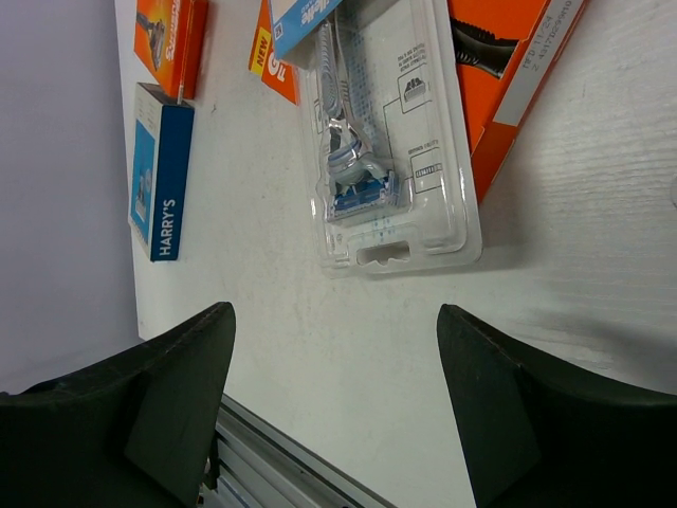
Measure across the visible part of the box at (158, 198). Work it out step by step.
True size ~ 19.3 cm
Opposite edges: (155, 261), (165, 95)
Size in pixels = sqrt((165 - 155)**2 + (261 - 95)**2) = 166 px
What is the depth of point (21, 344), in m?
0.661
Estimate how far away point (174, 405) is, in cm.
9.5
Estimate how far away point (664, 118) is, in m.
0.126
